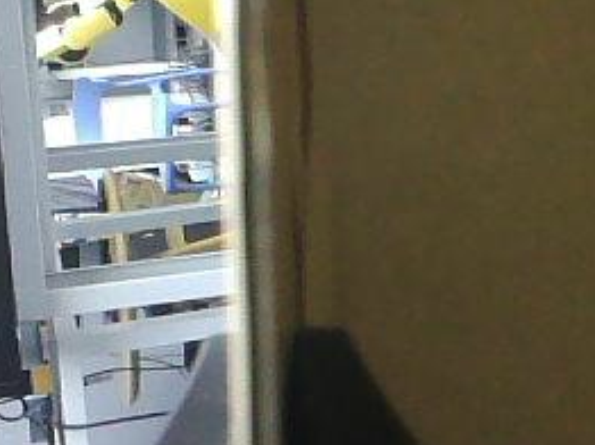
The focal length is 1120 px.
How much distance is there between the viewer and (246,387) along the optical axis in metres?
0.101

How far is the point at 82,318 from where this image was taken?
1.709 meters

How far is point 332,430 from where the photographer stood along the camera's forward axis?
0.314 ft

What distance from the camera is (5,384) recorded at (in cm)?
169.0
